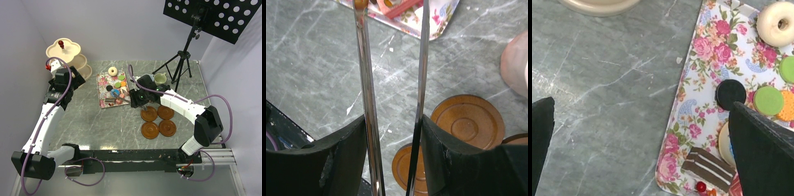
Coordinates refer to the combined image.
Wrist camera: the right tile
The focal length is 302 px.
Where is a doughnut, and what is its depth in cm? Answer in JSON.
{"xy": [780, 23], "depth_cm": 47.1}
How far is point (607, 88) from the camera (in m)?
0.396
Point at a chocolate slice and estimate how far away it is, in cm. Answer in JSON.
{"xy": [709, 168], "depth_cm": 38.8}
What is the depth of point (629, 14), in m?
0.423
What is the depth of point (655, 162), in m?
0.399
